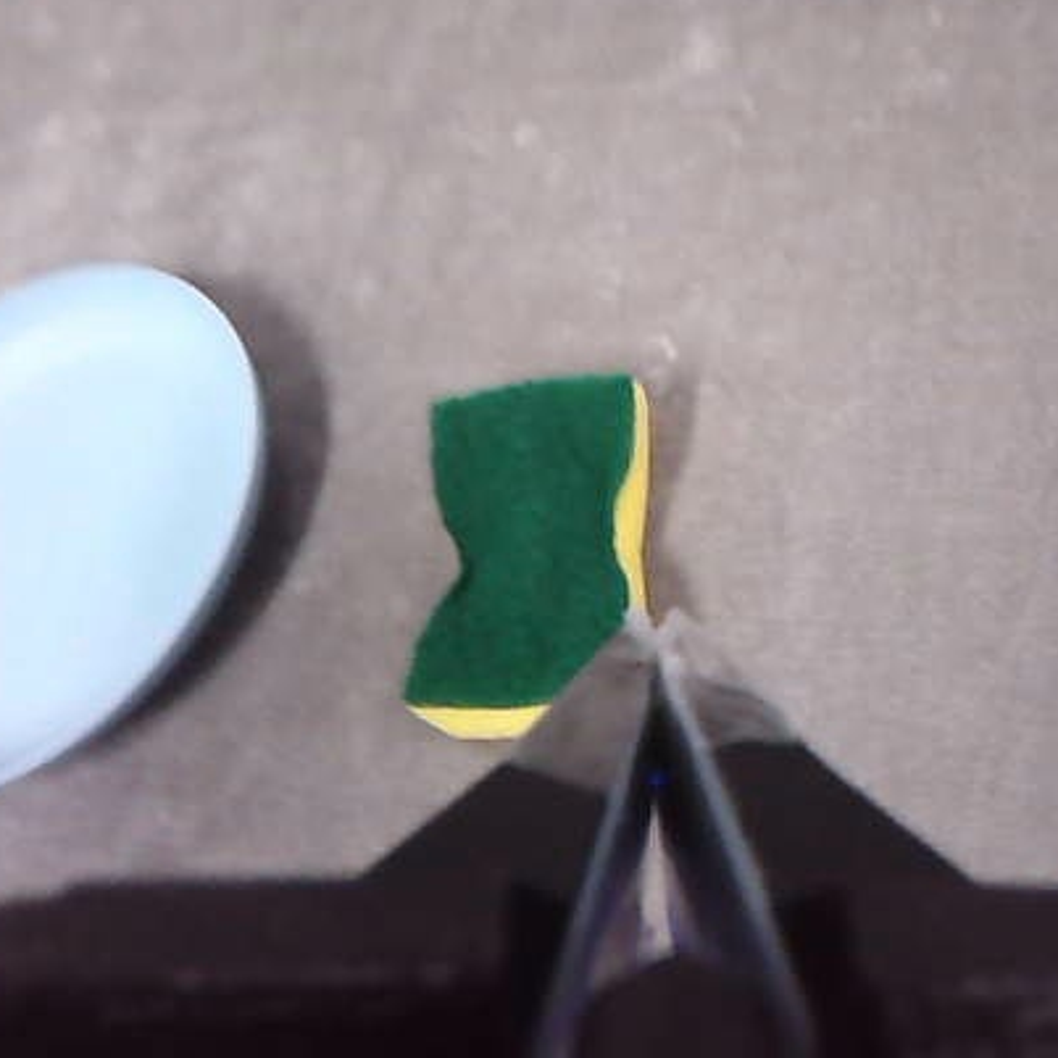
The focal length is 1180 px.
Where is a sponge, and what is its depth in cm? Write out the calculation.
Position in the image: (540, 464)
Endpoints: (456, 547), (641, 566)
Span in the image = √((641 - 456)² + (566 - 547)²) = 186 px
Physical span ≈ 5.6 cm
Depth = focal length · physical span / span in the image = 1180 · 5.6 / 186 = 35.5 cm
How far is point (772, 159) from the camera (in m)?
0.417
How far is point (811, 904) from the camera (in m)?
0.069
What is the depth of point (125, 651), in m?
0.398
